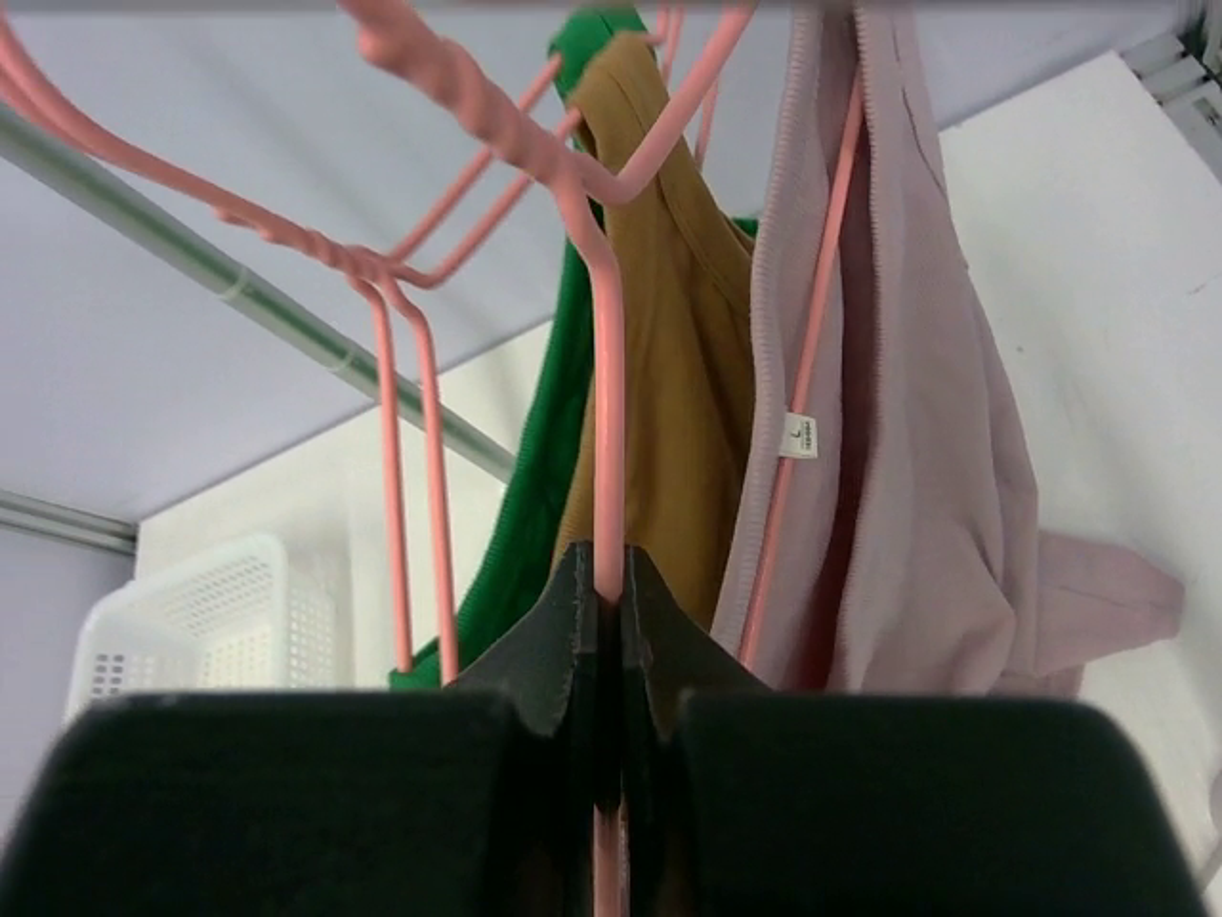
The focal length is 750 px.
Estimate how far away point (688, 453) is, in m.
0.279
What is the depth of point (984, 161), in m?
0.592
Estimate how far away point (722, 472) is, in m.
0.295
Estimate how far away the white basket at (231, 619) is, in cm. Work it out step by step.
Real size ≈ 25.2 cm
Edge pixels: (81, 635), (334, 606)
Size in the image = √((334 − 81)² + (635 − 606)²) = 255 px
Depth = focal length × real size / size in the image = 750 × 25.2 / 255 = 74.1 cm
